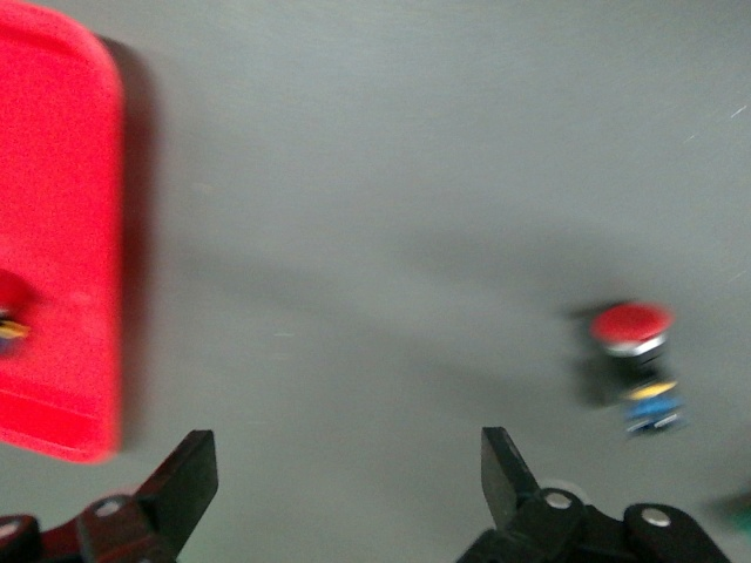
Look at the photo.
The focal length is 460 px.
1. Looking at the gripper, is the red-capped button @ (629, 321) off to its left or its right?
Right
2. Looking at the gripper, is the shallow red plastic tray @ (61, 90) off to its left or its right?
Left
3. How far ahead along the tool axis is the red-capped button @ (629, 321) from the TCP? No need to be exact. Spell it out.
Eleven centimetres
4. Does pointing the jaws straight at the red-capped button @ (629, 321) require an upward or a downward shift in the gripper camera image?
Up
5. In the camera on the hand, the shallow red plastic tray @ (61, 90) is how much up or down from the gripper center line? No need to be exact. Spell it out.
Up eighteen centimetres
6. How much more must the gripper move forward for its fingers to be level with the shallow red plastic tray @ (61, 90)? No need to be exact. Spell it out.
Fifteen centimetres
